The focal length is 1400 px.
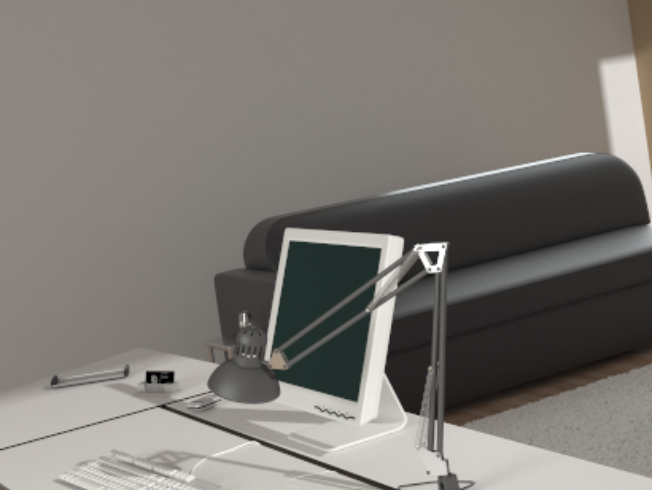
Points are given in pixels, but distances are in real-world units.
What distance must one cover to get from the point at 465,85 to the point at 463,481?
5.20 metres

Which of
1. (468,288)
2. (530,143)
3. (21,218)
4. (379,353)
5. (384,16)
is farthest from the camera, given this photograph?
(530,143)

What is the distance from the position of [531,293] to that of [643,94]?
9.16 ft

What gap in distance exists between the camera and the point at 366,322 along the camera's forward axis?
287 centimetres

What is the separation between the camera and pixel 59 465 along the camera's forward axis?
3204 mm

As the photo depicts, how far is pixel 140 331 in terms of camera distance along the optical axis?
6792 mm

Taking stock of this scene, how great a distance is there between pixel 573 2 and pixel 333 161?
184 cm

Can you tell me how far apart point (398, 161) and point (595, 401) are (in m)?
2.30

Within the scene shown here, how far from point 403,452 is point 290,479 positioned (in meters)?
0.23

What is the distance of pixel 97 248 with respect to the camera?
667 cm

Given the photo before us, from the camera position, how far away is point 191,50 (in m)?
6.84

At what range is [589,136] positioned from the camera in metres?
8.05

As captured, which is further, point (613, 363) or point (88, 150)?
point (88, 150)

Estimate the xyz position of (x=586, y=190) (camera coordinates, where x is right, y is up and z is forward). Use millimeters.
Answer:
(1273, 267, 6803)

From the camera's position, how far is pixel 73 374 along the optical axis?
4202 millimetres

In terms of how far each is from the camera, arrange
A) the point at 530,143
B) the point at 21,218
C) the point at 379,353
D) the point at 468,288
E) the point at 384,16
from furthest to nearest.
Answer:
the point at 530,143, the point at 384,16, the point at 21,218, the point at 468,288, the point at 379,353

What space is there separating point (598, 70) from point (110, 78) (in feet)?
9.79

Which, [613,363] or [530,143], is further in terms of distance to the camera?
[530,143]

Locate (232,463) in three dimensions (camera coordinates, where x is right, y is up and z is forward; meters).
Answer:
(-0.19, -0.45, 2.99)

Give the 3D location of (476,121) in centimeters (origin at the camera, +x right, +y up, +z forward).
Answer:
(83, 68, 766)

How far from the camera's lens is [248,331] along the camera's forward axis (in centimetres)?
267

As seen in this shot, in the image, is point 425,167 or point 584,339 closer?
point 584,339

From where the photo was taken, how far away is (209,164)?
6.92m
